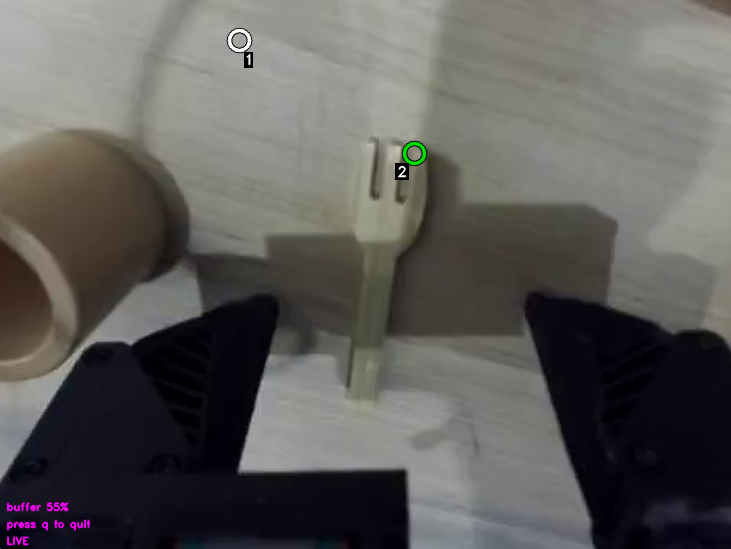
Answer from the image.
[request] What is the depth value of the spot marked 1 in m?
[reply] Approximately 0.17 meters.
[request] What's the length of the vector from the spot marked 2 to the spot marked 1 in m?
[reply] Approximately 0.06 meters.
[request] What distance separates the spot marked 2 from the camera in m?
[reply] Approximately 0.18 meters.
